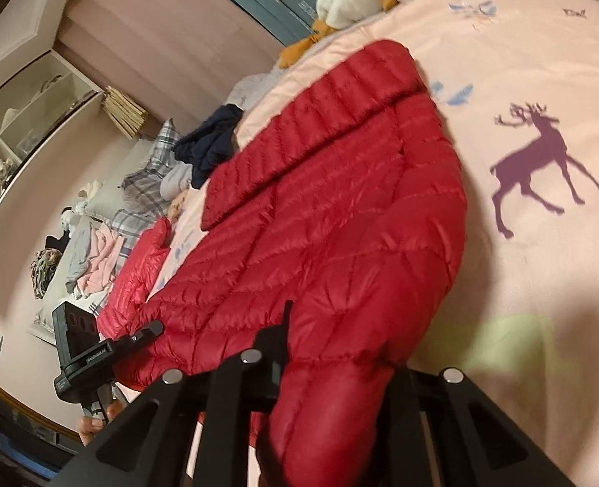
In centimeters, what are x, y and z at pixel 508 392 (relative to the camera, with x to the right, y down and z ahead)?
(9.3, 6.8, 7.2)

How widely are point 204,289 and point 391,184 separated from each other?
0.679 ft

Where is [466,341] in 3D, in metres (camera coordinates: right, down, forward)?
(0.083, 0.049, 0.102)

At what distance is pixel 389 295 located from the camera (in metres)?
0.08

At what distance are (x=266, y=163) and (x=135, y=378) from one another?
1.010 feet

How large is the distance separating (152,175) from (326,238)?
1300mm

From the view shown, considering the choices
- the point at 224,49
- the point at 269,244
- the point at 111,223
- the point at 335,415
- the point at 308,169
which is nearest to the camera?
the point at 335,415

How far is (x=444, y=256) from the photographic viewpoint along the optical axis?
0.299ft

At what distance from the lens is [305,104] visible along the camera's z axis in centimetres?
31.2

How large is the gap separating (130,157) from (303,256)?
1869 millimetres

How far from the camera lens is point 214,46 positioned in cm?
112.6

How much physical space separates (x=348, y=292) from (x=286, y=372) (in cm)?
3.6

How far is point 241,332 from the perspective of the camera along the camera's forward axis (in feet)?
0.54

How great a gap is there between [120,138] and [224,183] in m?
1.82

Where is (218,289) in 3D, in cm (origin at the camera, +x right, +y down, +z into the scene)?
(-8.0, 4.5, 24.2)

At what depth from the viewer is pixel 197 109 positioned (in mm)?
1486

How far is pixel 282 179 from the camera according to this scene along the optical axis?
1.023ft

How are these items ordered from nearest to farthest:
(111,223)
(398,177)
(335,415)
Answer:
(335,415), (398,177), (111,223)

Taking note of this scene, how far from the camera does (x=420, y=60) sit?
11.41 inches

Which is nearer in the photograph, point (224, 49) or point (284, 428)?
point (284, 428)

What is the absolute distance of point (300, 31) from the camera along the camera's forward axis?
1.03 m

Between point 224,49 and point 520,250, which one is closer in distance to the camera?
point 520,250

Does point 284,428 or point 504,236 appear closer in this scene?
point 284,428
